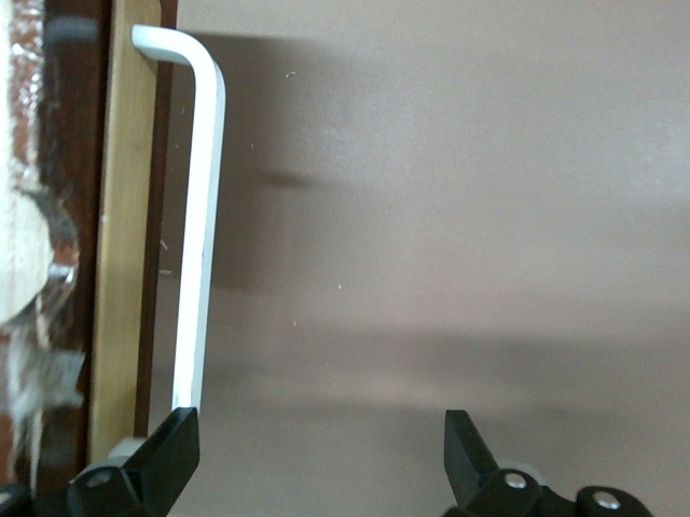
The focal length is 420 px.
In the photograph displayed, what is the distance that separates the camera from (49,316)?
0.130 m

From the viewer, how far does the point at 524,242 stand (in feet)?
0.940

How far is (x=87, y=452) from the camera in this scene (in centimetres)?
14.5

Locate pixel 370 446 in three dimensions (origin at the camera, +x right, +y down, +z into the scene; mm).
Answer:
(16, 135, 307)

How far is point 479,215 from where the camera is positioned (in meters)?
0.287

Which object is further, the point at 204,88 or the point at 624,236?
the point at 624,236

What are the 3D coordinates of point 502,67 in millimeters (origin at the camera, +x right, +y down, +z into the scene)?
(103, -131, 277)

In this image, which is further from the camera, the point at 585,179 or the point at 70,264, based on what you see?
the point at 585,179

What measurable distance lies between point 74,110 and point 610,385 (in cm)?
34.0

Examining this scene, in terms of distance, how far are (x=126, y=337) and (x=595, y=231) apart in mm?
286

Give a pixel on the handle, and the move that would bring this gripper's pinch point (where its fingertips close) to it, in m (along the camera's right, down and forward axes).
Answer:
(199, 227), offset (-0.044, -0.075, -0.010)

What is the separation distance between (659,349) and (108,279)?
1.095 feet

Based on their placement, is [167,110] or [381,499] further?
[381,499]

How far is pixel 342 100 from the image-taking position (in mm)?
287

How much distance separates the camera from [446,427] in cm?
14.5

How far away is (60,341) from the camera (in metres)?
0.132

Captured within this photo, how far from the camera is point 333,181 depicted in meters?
0.293

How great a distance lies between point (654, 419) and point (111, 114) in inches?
14.41
